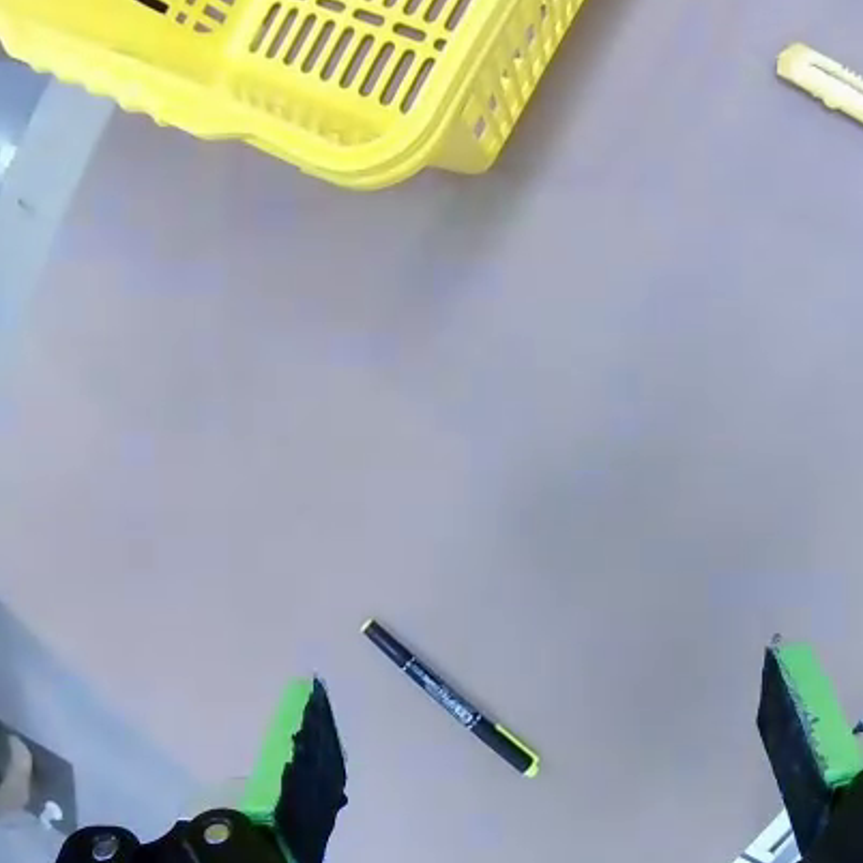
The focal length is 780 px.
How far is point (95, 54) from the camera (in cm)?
23.5
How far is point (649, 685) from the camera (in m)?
0.42
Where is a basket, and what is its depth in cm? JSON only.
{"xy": [366, 50], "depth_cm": 40.3}
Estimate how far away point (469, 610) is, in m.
0.43
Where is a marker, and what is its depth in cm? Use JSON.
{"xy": [509, 748], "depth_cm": 43.3}
